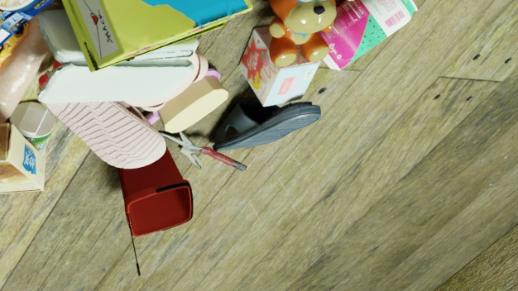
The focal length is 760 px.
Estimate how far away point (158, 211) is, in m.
1.252
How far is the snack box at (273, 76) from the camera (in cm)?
123.2
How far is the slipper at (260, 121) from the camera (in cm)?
134.0
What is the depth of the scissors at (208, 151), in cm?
139.2
